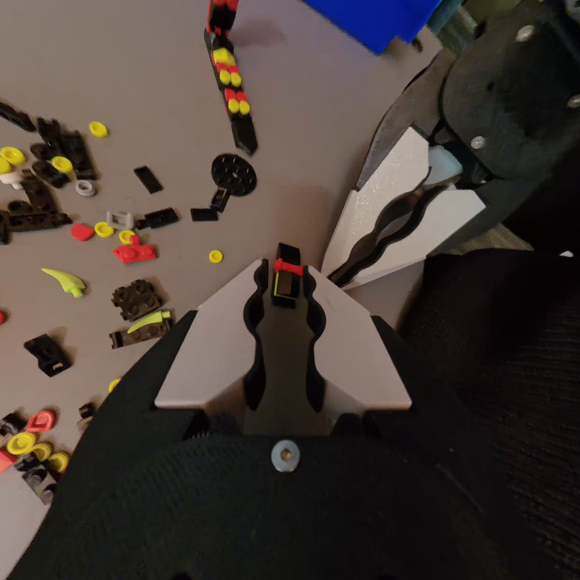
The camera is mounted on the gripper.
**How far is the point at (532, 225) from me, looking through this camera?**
About 27.5 cm

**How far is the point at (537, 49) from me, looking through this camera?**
About 11.1 cm

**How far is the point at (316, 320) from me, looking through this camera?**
About 10.6 cm

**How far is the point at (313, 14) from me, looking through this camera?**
About 26.1 cm

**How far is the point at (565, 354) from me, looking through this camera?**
About 15.1 cm

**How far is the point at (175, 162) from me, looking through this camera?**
About 15.8 cm

